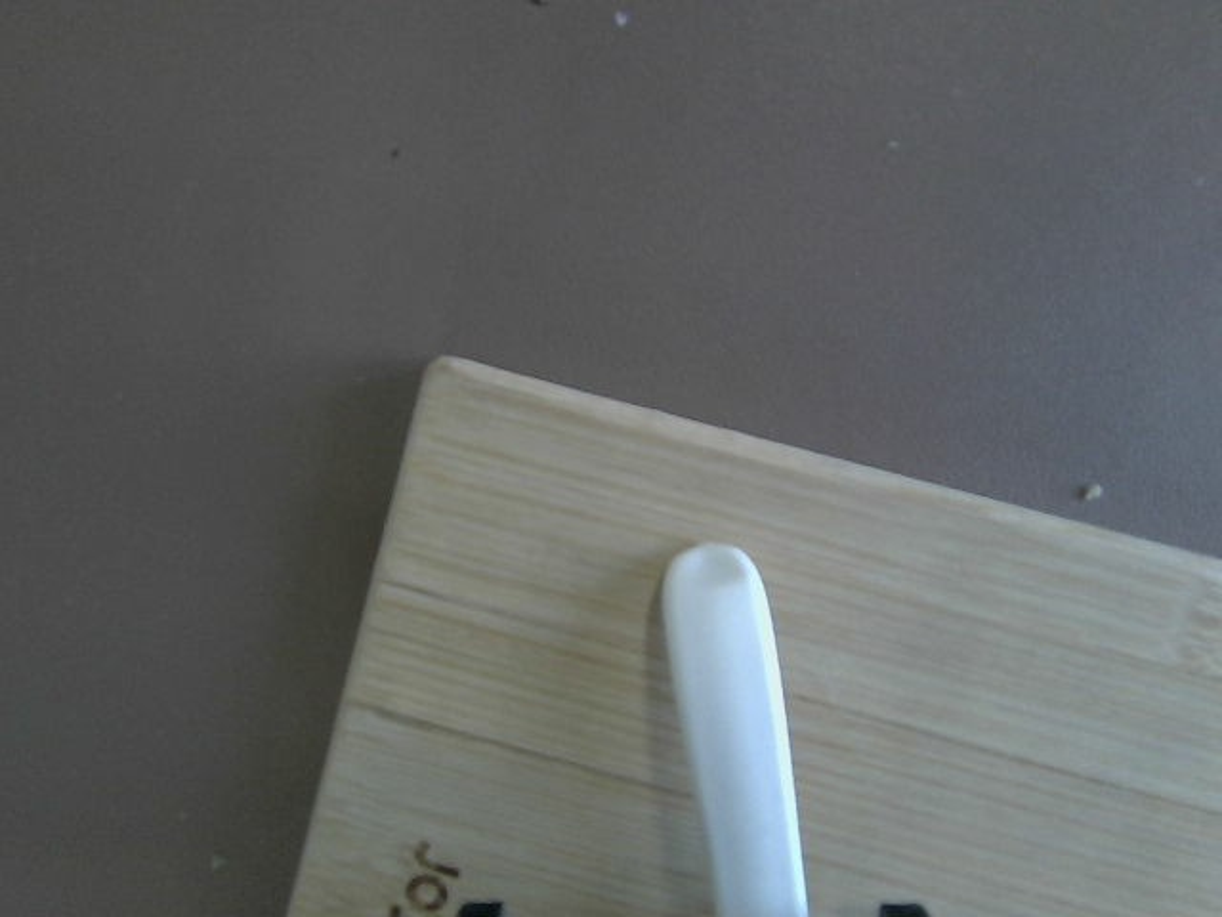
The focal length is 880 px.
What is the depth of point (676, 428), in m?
0.152
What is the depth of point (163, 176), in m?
0.170
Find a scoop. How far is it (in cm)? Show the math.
Pixel: (715, 602)
Endpoints: (687, 740), (785, 726)
Size in the image = √((785 - 687)² + (740 - 726)²) = 99 px
True size ≈ 1.6 cm
Depth = focal length · true size / size in the image = 880 · 1.6 / 99 = 14.2 cm
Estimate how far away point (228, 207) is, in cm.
16.9
